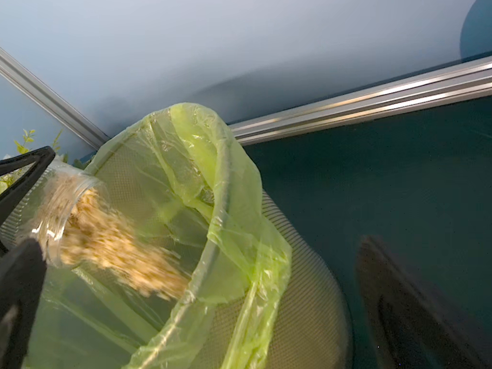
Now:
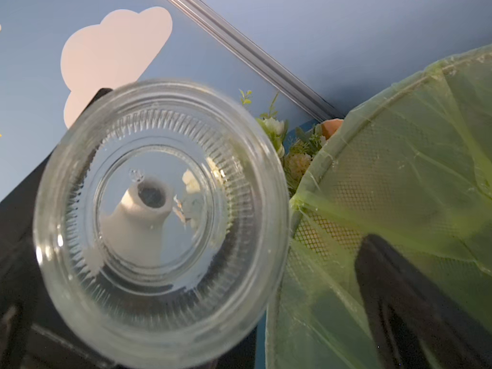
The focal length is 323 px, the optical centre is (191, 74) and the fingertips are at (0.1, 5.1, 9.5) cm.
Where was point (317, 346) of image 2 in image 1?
[61, 313]
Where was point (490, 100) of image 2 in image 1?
[169, 137]
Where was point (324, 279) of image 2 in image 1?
[74, 270]
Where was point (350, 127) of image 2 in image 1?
[100, 158]
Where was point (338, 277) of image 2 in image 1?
[85, 266]
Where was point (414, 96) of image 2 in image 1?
[137, 135]
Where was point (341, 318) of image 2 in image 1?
[82, 292]
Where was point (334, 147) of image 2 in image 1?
[90, 172]
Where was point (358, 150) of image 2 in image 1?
[106, 172]
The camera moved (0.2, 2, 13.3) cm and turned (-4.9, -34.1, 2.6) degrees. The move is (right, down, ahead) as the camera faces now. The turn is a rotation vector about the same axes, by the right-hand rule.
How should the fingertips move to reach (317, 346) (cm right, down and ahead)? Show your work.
Match in image 1: (61, 313)
Lens distortion: small
With the camera's turn undone = (61, 313) rotated by (4.9, 34.1, -2.6) degrees = (272, 265)
Shift in y = 265 − 346 = -81 px
Pixels from centre = 265 − 74 = 191 px
Depth = (focal length × move down − pixels from centre × move ahead) ÷ shift = (323 × 2 − 191 × 13.3) ÷ (-81) = (646 − 2540.3) ÷ (-81) = -1894.3 ÷ (-81) = 23.4 cm
Right of the camera ≈ 9.1 cm
Down from the camera ≈ 18.4 cm
Offset = (right, down, depth) − fingertips = (9.1, 18.4, 23.4) − (0.1, 5.1, 9.5) = (9.0, 13.3, 13.9) cm
If I closed now, would that point be between the fingertips? no
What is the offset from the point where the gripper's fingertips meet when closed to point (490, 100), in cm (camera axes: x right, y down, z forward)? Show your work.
Match in image 1: (169, 137)
Lens distortion: small
With the camera's turn undone = (169, 137) rotated by (4.9, 34.1, -2.6) degrees = (381, 112)
Shift in x = 381 − 490 = -109 px
Pixels from centre = 381 − 191 = 190 px
Depth = (focal length × move right − pixels from centre × move ahead) ÷ shift = (323 × 0.2 − 190 × 13.3) ÷ (-109) = (64.6 − 2527) ÷ (-109) = -2462.4 ÷ (-109) = 22.6 cm
Right of the camera = (x − centre x) × depth ÷ focal length = (490 − 191) × 22.6 ÷ 323 = 20.9 cm
Down from the camera = (y − centre y) × depth ÷ focal length = (100 − 74) × 22.6 ÷ 323 = 1.8 cm
Offset = (right, down, depth) − fingertips = (20.9, 1.8, 22.6) − (0.1, 5.1, 9.5) = (20.8, -3.3, 13.1) cm
If I closed now, would that point be between the fingertips? no
